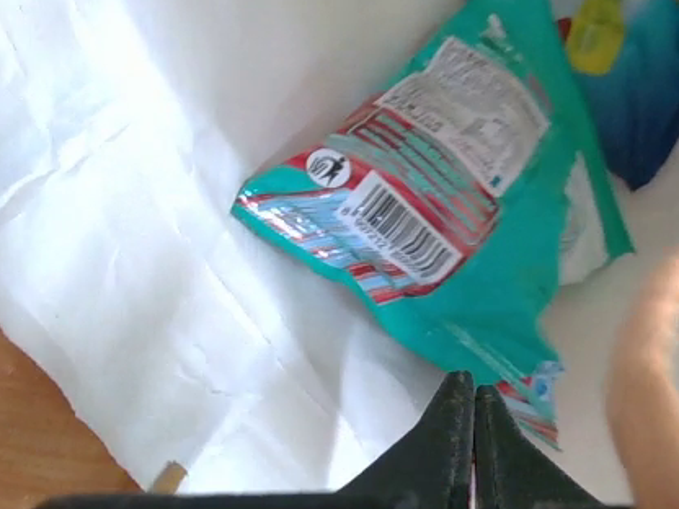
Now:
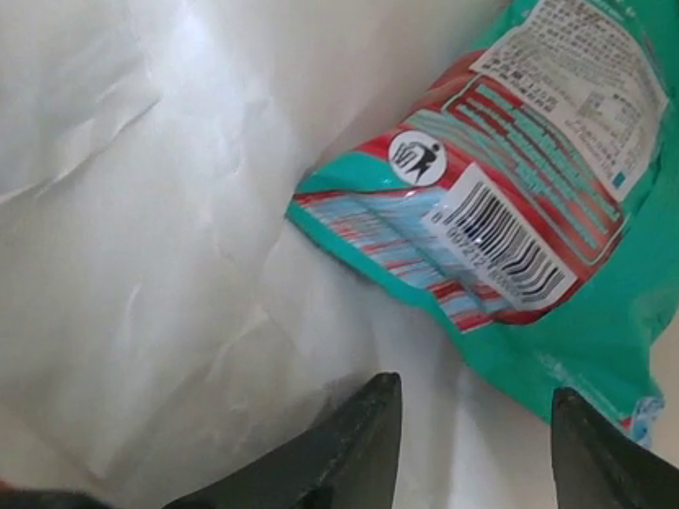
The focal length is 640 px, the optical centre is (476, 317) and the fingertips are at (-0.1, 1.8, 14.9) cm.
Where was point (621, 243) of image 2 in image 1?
[496, 228]
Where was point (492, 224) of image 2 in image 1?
[389, 214]
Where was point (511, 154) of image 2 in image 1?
[403, 163]
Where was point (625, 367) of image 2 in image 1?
[520, 333]
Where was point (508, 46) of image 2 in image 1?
[406, 87]
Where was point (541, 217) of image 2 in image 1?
[429, 209]
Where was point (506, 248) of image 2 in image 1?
[402, 233]
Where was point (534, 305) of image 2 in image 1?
[430, 279]
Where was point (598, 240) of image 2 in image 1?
[477, 226]
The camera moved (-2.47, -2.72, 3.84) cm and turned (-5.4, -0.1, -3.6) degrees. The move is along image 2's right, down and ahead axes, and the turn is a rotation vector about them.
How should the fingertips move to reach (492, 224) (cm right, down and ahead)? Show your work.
Same point in image 1: (389, 214)
Lens distortion: small
Without the rotation = (389, 214) rotated by (5.4, 0.1, 3.6) degrees = (397, 146)
Shift in x = 397 - 492 = -95 px
Pixels from centre = 397 - 476 = -79 px
Depth = (focal length * move right - pixels from centre * move ahead) / shift = (640 * (-2.47) - (-79) * 3.84) / (-95) = (-1580.8 - (-303.36)) / (-95) = -1277.44 / (-95) = 13.4 cm
Right of the camera = (x - centre x) * depth / focal length = (492 - 476) * 13.4 / 640 = 0.3 cm
Down from the camera = (y - centre y) * depth / focal length = (224 - 317) * 13.4 / 640 = -1.9 cm
From the fingertips = (right, down, depth) - fingertips = (0.3, -1.9, 13.4) - (-0.1, 1.8, 14.9) = (0.4, -3.7, -1.5) cm
Would the fingertips close on that exact spot? no
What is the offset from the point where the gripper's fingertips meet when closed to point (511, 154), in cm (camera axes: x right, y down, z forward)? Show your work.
Same point in image 1: (403, 163)
Lens distortion: small
Without the rotation = (403, 163) rotated by (5.4, 0.1, 3.6) degrees = (414, 93)
Shift in x = 414 - 511 = -97 px
Pixels from centre = 414 - 476 = -62 px
Depth = (focal length * move right - pixels from centre * move ahead) / shift = (640 * (-2.47) - (-62) * 3.84) / (-97) = (-1580.8 - (-238.08)) / (-97) = -1342.72 / (-97) = 13.8 cm
Right of the camera = (x - centre x) * depth / focal length = (511 - 476) * 13.8 / 640 = 0.8 cm
Down from the camera = (y - centre y) * depth / focal length = (154 - 317) * 13.8 / 640 = -3.5 cm
From the fingertips = (right, down, depth) - fingertips = (0.8, -3.5, 13.8) - (-0.1, 1.8, 14.9) = (0.9, -5.3, -1.1) cm
Would the fingertips close on that exact spot? no
